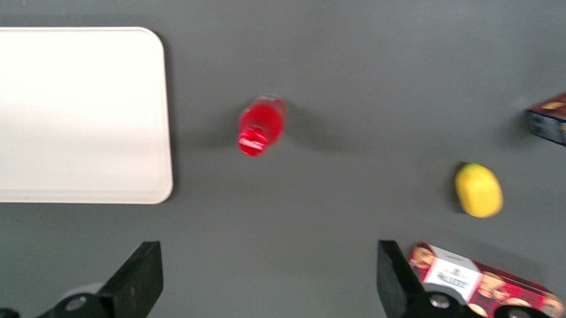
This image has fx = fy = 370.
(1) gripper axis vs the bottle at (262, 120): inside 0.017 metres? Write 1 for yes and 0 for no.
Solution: 0
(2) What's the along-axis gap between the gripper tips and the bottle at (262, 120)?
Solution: 25.9 centimetres
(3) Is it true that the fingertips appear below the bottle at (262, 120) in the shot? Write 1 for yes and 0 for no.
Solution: 1
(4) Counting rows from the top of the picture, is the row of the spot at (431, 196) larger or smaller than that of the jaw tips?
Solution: smaller
